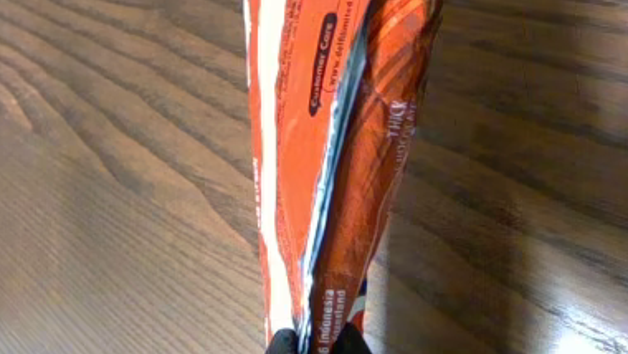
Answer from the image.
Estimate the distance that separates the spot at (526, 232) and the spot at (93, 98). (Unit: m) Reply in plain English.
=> The Euclidean distance from the spot at (526, 232) to the spot at (93, 98) measures 0.184m.
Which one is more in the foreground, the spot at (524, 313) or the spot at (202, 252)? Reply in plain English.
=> Measured from the camera, the closer of the spot at (524, 313) and the spot at (202, 252) is the spot at (524, 313).
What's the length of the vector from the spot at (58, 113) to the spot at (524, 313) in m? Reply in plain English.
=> Between the spot at (58, 113) and the spot at (524, 313), the distance is 0.217m.
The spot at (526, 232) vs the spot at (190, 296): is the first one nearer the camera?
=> yes
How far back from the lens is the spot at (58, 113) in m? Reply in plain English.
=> The spot at (58, 113) appears at a camera distance of 0.247m.
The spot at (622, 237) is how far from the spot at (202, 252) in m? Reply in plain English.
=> The vector from the spot at (202, 252) to the spot at (622, 237) has a length of 0.129m.
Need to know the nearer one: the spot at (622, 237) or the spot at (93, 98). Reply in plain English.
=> For the spot at (622, 237) versus the spot at (93, 98), closer to the camera is the spot at (622, 237).
